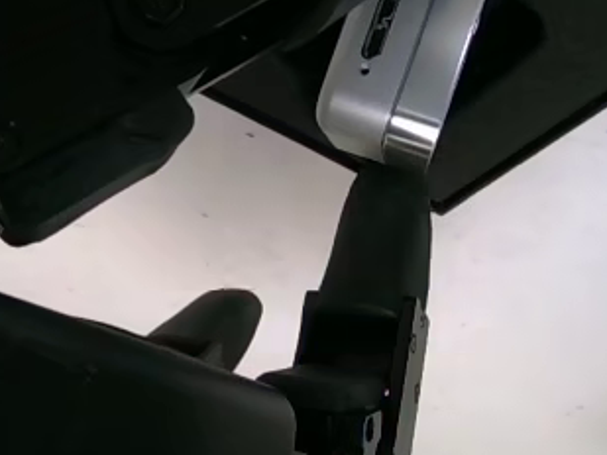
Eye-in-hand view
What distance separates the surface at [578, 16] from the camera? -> About 5.6 inches
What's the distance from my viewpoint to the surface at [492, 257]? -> About 11.0 inches
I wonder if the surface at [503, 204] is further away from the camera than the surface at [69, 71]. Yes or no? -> Yes
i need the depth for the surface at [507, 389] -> About 14.3 inches
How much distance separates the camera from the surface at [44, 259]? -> About 13.9 inches
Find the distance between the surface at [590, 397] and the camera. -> About 13.9 inches
